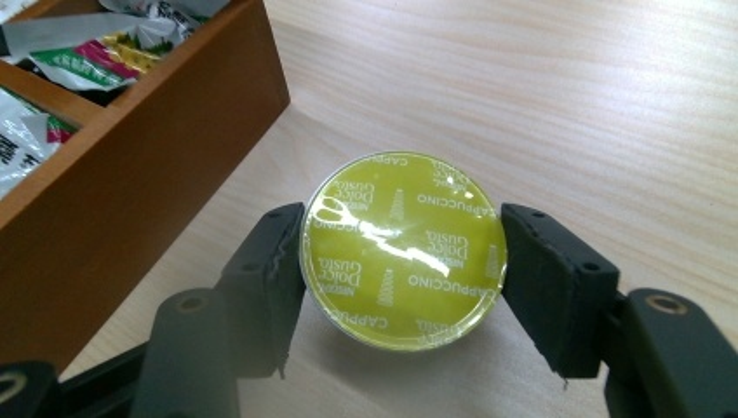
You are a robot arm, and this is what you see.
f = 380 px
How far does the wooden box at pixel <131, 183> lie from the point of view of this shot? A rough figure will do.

The wooden box at pixel <131, 183> sits 114 mm from the camera.

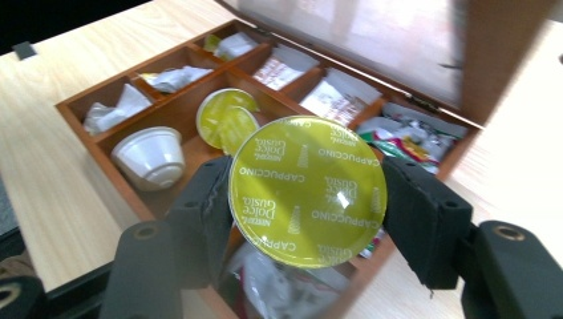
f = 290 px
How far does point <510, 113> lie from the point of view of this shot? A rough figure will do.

Point <510, 113> sits 274 mm from the camera.

